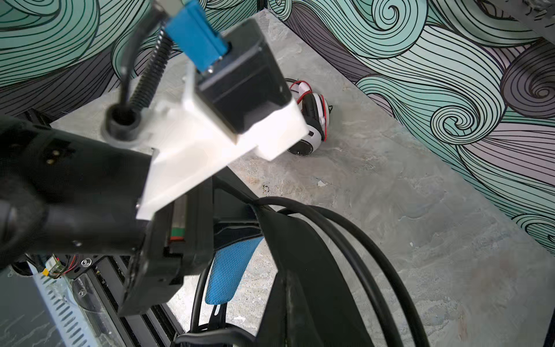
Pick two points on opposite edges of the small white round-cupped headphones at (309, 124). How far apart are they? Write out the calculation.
Real size ≈ 18.2 cm
Edge pixels: (308, 84), (310, 153)
Apparent size = √((310 - 308)² + (153 - 84)²) = 69 px
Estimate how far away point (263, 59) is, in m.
0.07
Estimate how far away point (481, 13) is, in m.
0.36
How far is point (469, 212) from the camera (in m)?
0.51
